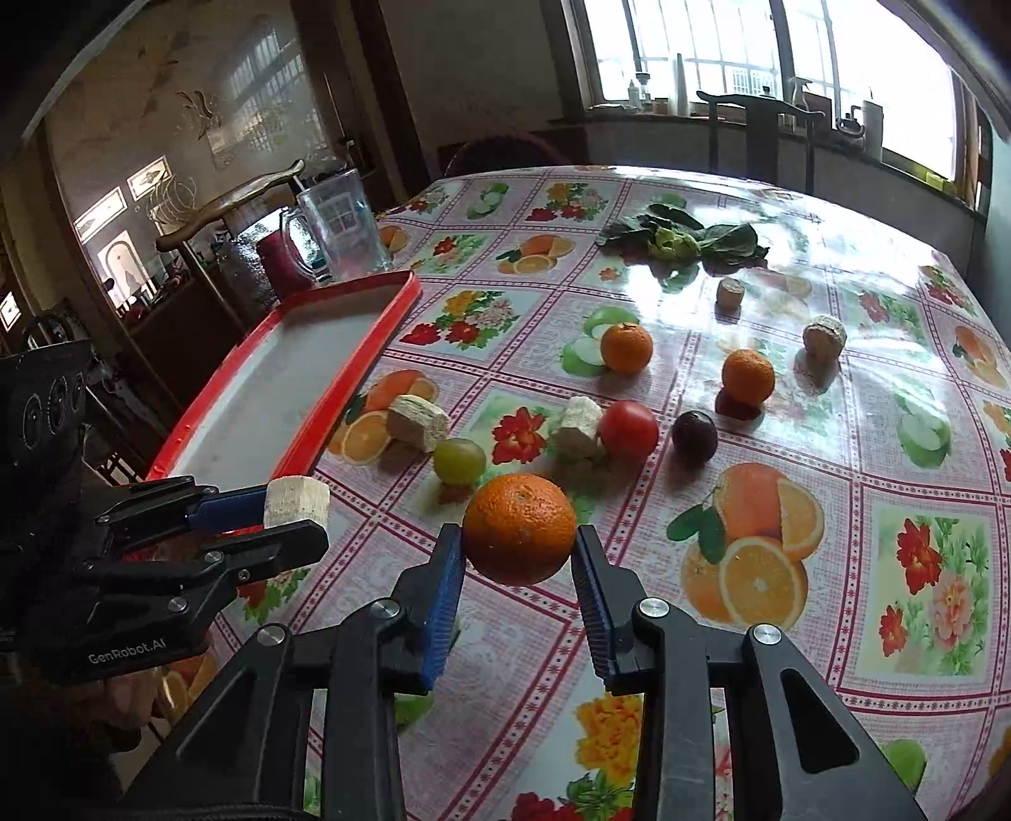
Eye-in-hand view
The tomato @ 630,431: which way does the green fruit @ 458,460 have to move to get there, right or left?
Right

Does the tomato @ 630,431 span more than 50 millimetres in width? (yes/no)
No

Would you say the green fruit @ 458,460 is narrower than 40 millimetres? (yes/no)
Yes

